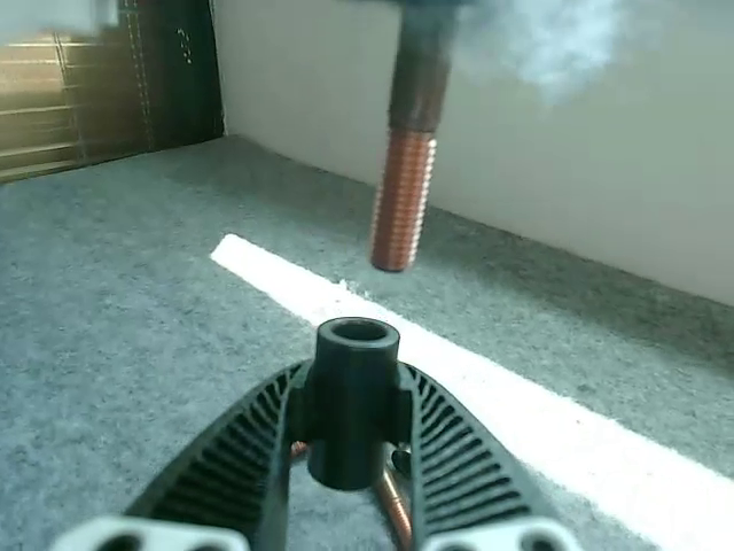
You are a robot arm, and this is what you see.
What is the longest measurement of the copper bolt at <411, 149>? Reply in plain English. End to end, the copper bolt at <411, 149> spans about 0.027 meters.
